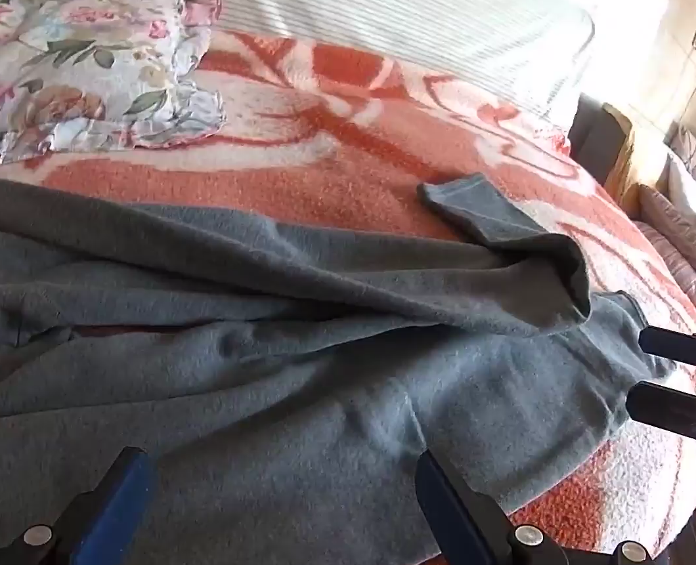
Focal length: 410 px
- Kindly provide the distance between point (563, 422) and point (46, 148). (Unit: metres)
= 0.493
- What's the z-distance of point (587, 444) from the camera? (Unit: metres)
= 0.227
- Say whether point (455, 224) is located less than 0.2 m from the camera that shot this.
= No
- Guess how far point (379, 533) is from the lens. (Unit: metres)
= 0.172
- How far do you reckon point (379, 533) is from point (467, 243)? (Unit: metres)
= 0.251
